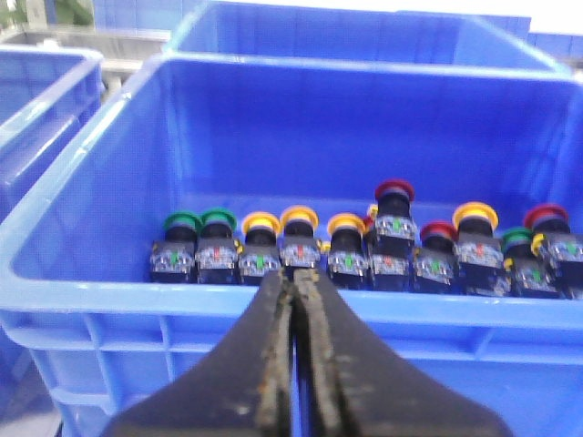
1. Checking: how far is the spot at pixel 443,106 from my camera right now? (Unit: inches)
17.9
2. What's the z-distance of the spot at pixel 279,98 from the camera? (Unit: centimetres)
44.9
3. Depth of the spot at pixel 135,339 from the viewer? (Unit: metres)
0.188
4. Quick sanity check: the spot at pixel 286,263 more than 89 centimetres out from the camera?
Nope
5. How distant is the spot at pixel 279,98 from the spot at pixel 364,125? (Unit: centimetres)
9.4
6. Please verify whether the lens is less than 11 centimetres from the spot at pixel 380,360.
Yep
